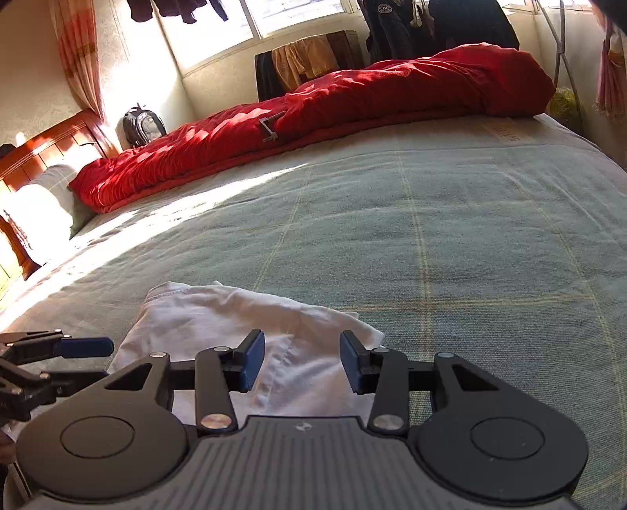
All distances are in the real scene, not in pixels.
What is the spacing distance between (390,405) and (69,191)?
147.4 cm

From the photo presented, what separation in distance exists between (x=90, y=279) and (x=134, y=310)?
0.268 m

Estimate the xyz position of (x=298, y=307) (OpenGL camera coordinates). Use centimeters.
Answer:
(-0.4, -2.6, -20.0)

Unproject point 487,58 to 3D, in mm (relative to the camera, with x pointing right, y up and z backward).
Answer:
(446, 514, -463)

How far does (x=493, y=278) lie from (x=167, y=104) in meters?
2.559

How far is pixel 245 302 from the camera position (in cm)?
23.4

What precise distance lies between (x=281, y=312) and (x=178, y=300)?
131 millimetres

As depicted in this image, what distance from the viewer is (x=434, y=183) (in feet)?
1.125

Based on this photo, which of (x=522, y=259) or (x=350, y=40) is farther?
(x=350, y=40)

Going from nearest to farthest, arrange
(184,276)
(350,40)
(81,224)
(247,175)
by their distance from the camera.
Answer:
(184,276)
(247,175)
(81,224)
(350,40)

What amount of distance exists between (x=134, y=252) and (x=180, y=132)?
31.58 inches

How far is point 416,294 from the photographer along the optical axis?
0.709 feet

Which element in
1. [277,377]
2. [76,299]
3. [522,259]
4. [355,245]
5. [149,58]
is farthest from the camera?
[149,58]

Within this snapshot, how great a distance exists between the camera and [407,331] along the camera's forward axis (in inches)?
7.65

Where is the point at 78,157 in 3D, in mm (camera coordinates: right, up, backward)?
(-1123, 561, -1053)

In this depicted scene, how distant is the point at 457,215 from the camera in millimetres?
279

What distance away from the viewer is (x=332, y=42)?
1.301 metres

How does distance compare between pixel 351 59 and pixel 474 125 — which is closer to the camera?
pixel 474 125

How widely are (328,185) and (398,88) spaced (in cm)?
35.4

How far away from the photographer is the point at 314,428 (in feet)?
0.185

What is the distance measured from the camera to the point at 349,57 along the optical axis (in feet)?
4.450

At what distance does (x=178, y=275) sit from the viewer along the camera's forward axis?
363 mm

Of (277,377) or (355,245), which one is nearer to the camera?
(277,377)
